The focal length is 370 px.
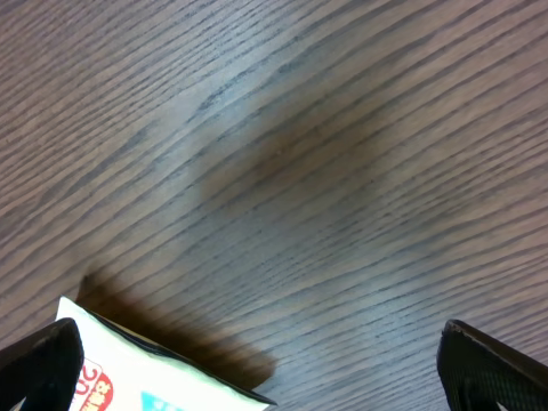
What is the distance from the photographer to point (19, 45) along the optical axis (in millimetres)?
184

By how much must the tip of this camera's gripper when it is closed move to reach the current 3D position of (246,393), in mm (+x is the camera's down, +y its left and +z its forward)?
(78, 13, 127)

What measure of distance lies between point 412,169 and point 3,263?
0.804 ft

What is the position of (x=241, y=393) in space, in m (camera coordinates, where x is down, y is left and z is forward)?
(0.112, 0.020, 0.220)

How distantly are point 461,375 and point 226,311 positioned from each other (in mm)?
157

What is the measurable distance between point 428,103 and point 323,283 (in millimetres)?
112

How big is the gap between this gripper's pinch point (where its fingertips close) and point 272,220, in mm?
116

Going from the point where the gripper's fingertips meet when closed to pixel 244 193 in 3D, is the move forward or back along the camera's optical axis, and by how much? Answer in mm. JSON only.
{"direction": "forward", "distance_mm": 109}

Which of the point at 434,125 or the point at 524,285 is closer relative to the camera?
the point at 434,125

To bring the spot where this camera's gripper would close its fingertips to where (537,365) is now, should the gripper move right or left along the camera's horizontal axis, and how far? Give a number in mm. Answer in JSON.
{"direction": "right", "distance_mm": 53}

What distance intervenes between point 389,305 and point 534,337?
8.9 cm

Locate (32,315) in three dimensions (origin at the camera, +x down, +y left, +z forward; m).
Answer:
(0.070, 0.154, 0.227)

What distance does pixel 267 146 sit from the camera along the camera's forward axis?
196mm

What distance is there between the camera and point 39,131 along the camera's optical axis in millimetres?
196

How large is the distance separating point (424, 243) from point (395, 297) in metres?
0.036

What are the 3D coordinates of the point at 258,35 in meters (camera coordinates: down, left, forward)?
(-0.084, 0.008, 0.181)

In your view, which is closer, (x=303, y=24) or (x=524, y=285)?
(x=303, y=24)

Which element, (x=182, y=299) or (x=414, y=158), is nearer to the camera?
(x=414, y=158)

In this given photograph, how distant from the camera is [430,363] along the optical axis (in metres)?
0.231

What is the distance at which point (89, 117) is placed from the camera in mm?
193

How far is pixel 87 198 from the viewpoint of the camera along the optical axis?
0.205 m

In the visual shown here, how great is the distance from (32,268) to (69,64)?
12.3 centimetres

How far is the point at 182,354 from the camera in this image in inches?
9.16

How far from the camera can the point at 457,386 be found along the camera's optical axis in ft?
0.290

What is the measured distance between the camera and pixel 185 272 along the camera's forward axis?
0.217 metres
